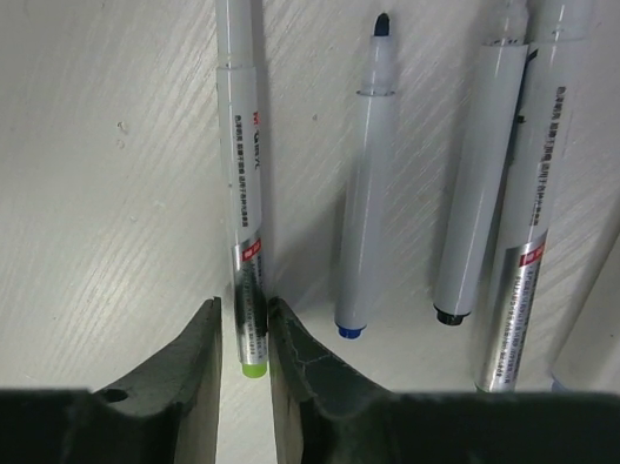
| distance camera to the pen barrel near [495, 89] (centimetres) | 10 |
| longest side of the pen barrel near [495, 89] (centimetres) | 7 |
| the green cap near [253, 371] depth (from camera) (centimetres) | 16 |
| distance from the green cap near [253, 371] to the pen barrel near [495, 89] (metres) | 0.11 |
